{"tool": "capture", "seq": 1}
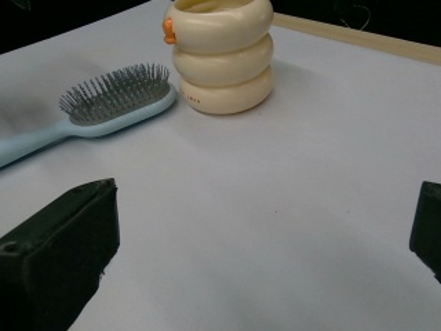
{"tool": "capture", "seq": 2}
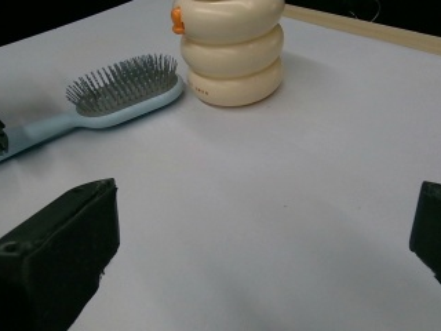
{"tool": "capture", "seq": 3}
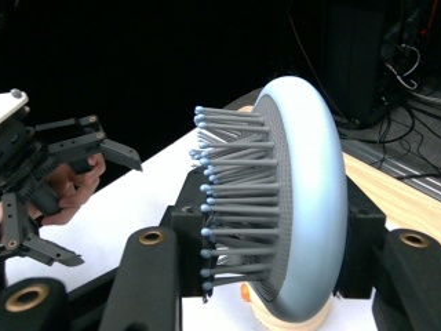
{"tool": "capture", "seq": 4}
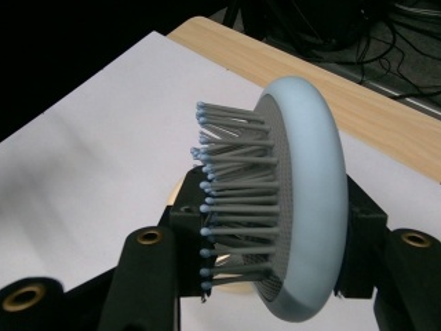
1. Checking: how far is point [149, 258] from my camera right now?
6.2 cm
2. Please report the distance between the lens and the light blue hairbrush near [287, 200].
7.3 cm
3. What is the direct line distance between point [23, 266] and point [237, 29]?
156.1 cm
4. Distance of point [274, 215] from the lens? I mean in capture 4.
7.9 cm
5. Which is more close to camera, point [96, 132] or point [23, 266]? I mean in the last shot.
point [23, 266]
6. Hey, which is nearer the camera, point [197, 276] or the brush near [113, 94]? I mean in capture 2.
point [197, 276]
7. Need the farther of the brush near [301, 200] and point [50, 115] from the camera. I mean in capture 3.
point [50, 115]
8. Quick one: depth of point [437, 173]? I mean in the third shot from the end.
21.6 cm
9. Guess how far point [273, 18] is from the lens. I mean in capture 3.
142.3 cm
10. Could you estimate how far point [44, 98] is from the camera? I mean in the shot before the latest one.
107.0 cm
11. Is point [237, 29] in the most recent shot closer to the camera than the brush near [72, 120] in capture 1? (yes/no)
no
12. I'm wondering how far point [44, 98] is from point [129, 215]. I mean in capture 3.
75.3 cm
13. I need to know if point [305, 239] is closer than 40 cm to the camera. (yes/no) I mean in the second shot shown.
yes
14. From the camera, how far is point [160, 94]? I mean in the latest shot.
47.4 cm
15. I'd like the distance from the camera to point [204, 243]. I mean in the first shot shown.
20.8 cm
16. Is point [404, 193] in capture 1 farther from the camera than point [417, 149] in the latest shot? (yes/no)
no
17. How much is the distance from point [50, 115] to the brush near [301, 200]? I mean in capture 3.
122.8 cm
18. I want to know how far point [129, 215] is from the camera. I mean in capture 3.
55.8 cm
